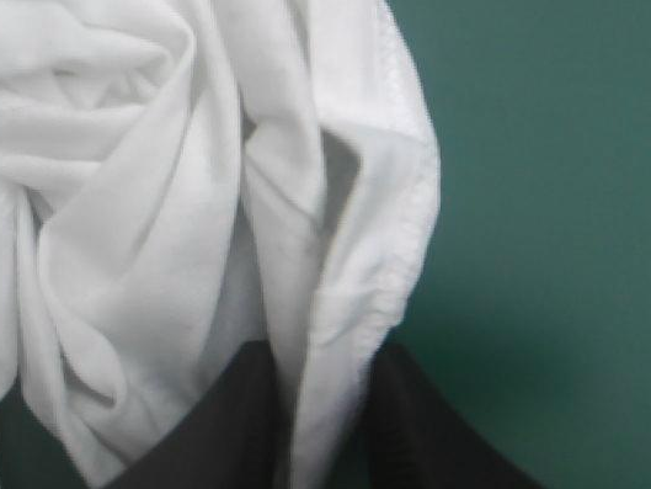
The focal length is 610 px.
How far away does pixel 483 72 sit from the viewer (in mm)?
121

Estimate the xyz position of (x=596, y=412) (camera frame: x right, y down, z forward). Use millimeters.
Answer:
(56, 34, 129)

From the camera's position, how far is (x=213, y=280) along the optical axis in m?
0.11

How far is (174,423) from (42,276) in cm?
3.8

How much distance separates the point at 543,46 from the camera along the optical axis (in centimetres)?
12.0

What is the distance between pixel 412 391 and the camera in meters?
0.10

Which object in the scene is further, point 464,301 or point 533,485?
point 464,301

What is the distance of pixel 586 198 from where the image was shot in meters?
0.12

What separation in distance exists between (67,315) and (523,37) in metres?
0.10

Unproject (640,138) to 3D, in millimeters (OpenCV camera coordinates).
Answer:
(63, -21, 123)

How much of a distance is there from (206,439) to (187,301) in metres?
0.03

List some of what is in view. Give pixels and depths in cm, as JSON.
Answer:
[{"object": "T-shirt", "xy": [133, 144], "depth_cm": 10.7}]

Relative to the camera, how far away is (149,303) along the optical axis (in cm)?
11.1

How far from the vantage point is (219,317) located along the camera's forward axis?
11.9cm

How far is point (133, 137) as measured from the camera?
4.22 inches

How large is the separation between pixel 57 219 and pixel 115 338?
0.080 feet

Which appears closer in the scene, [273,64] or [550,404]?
[273,64]

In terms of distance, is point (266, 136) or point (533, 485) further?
point (266, 136)
